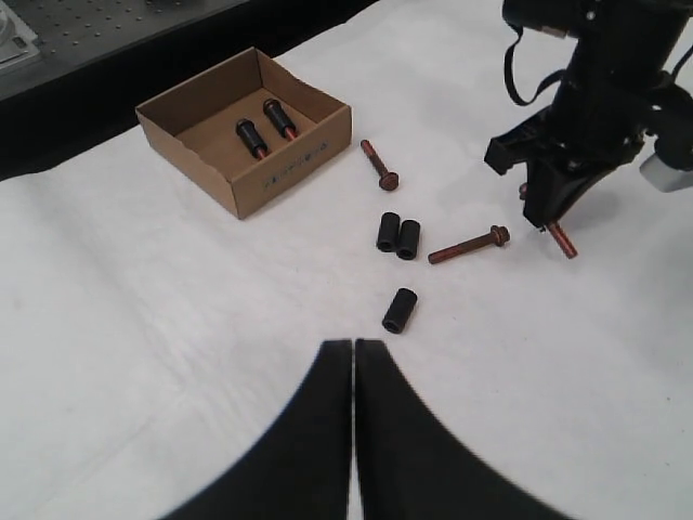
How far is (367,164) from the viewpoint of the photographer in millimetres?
557

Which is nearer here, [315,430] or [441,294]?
[315,430]

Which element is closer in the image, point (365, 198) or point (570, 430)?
point (570, 430)

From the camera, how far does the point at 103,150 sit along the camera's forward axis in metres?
0.570

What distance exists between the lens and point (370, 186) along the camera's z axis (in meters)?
0.538

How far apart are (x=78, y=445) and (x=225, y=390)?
10.6cm

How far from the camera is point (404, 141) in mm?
579

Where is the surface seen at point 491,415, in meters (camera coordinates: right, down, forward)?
(0.105, 0.130, 0.393)

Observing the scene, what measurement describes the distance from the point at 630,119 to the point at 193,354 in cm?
35.7

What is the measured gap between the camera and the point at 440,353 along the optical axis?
0.423 m

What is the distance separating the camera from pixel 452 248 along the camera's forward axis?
0.477 metres

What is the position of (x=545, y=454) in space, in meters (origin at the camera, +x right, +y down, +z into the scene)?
(0.138, 0.152, 0.376)

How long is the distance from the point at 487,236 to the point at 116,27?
47.5 cm

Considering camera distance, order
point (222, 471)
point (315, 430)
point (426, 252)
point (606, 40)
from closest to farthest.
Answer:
point (315, 430) → point (606, 40) → point (222, 471) → point (426, 252)

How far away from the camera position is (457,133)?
586mm

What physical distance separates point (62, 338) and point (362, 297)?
0.244m

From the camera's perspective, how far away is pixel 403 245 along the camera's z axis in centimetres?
47.1

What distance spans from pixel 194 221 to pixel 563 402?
13.87 inches

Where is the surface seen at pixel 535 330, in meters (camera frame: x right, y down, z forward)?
(0.153, 0.076, 0.435)

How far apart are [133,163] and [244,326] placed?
236 millimetres

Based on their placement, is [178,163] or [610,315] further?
[178,163]

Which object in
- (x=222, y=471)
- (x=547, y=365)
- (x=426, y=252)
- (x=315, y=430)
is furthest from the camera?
(x=426, y=252)

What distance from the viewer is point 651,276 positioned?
1.535 ft
